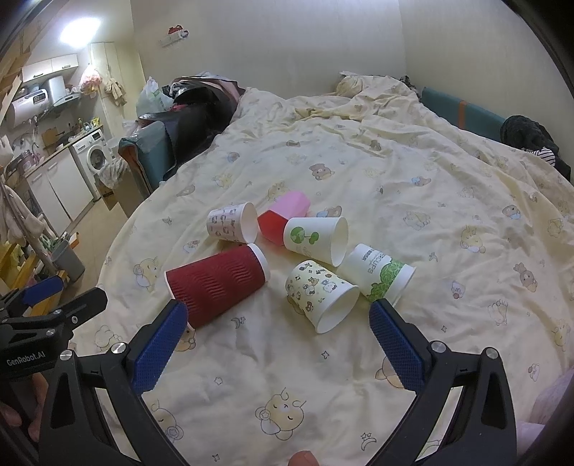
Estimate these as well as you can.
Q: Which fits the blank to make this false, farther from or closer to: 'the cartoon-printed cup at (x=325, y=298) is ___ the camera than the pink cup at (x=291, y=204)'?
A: Farther from
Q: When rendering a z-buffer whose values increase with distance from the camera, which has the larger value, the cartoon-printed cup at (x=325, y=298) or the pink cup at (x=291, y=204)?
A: The pink cup
